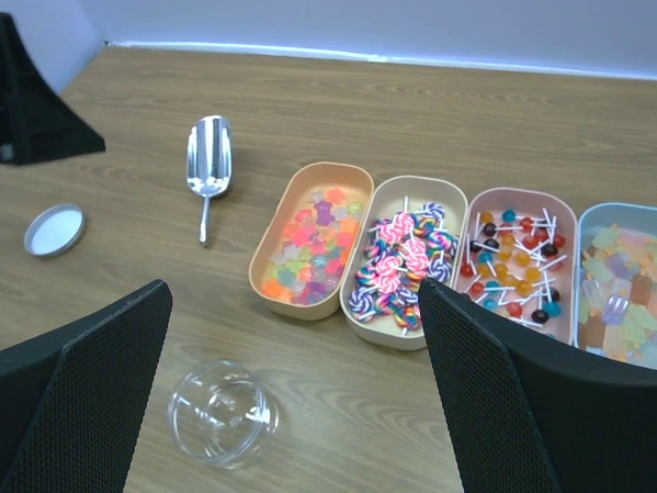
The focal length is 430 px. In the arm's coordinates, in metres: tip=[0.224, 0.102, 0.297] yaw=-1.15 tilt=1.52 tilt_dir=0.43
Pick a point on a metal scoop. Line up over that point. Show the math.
Metal scoop: at (210, 163)
Going straight down, the gripper lands at: (365, 448)
Offset right in the picture ≈ -0.166 m
Offset up in the picture ≈ 0.336 m
Picture right, in the arm's axes = (cos(yaw), sin(yaw)) = (cos(-1.15), sin(-1.15)) = (0.408, -0.913)
Picture up, in the arm's axes = (-sin(yaw), cos(yaw)) = (0.913, 0.408)
Move = offset right × picture right + offset up × picture up = -0.166 × (0.408, -0.913) + 0.336 × (0.913, 0.408) = (0.239, 0.289) m
Target = tip + move = (0.224, 0.102) + (0.239, 0.289) = (0.463, 0.391) m
Length of the move = √(0.239² + 0.289²) = 0.375 m
Lined up to begin with (within 0.02 m)? 0.375 ≥ 0.02, so no
